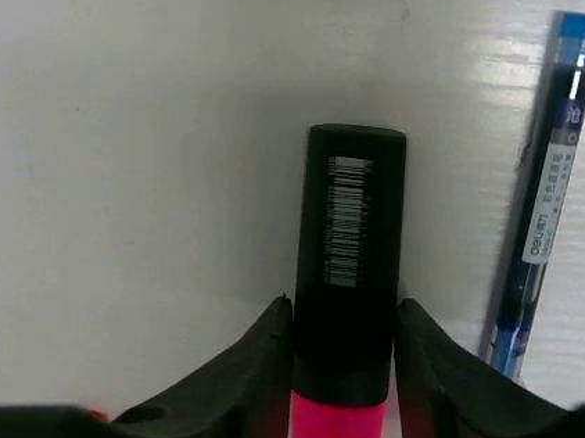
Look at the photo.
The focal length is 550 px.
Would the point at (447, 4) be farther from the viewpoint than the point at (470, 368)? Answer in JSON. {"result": true}
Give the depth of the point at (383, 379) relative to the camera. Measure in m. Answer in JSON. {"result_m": 0.142}
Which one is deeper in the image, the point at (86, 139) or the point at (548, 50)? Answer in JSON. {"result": "point at (86, 139)"}
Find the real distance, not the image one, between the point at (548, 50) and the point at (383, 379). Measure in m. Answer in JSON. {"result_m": 0.091}
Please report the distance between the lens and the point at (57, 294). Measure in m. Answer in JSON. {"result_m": 0.171}
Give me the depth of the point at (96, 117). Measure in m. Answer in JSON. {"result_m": 0.149}
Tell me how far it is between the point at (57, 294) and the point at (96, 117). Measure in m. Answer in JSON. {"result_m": 0.057}
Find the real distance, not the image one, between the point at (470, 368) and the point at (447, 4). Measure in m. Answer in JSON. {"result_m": 0.081}
